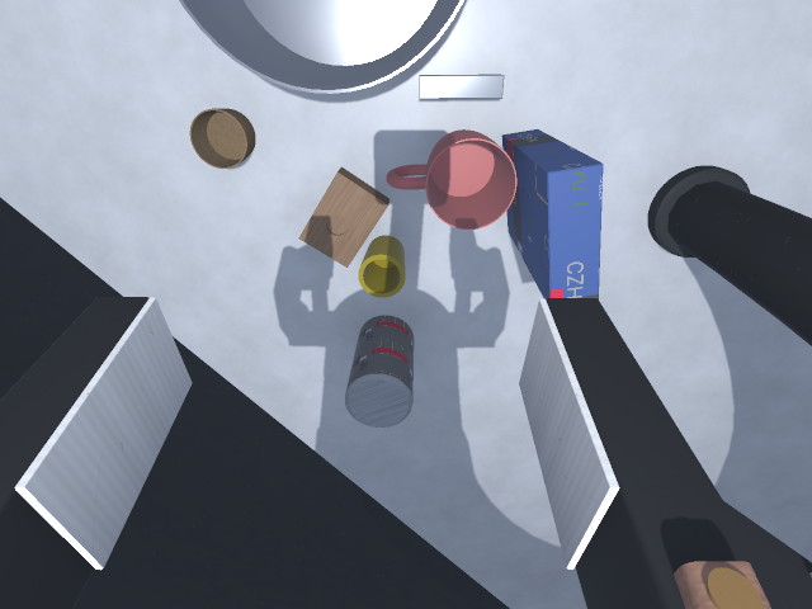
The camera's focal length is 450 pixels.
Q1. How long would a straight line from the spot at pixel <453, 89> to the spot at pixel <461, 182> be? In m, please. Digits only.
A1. 0.087

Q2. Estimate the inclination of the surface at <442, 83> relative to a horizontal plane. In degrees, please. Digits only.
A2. 1

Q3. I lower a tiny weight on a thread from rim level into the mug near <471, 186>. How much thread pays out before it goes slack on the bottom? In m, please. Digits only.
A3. 0.089

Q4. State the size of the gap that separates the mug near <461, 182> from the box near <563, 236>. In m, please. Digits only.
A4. 0.005

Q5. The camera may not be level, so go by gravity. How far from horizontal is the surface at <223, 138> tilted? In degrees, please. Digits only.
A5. 0

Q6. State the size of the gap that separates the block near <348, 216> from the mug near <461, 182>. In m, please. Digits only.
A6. 0.029

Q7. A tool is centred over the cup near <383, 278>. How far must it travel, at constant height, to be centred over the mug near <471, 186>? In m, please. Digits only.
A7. 0.122

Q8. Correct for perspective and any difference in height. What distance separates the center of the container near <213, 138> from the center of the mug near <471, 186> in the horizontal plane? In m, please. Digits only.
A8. 0.226

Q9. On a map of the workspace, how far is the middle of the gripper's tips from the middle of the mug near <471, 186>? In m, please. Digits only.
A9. 0.066

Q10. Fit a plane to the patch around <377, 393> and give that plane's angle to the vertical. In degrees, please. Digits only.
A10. 90

